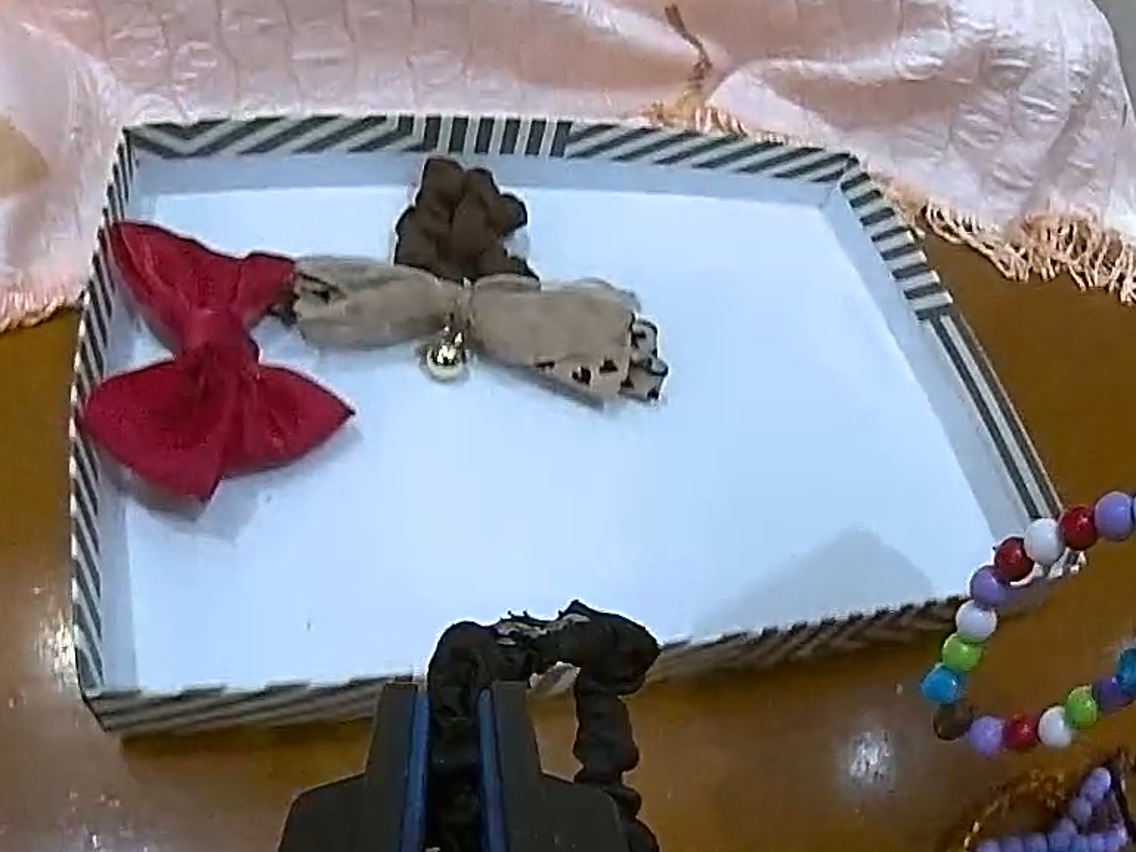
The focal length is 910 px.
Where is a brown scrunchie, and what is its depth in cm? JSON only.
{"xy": [452, 235], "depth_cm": 33.2}
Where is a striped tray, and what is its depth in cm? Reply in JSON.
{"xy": [829, 455], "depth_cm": 32.5}
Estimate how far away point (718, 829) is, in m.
0.242
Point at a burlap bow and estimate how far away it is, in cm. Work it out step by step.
Location: (584, 335)
Edges: (294, 281), (657, 353)
Apparent size = √((657 - 294)² + (353 - 281)²) = 370 px
Physical size ≈ 13.3 cm
Depth = focal length · physical size / apparent size = 910 · 13.3 / 370 = 32.7 cm
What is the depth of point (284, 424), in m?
0.279
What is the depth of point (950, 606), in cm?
25.9
